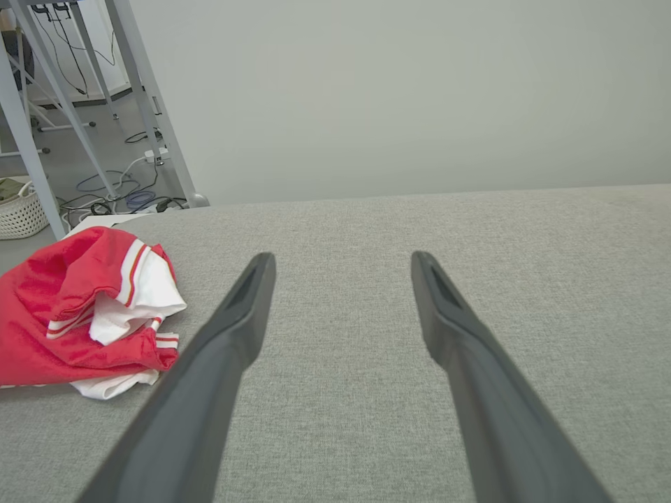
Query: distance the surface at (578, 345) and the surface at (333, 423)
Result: 0.187 m.
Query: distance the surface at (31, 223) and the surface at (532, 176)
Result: 1.480 m.
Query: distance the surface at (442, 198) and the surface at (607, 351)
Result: 0.260 m.
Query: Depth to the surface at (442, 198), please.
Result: 0.455 m.
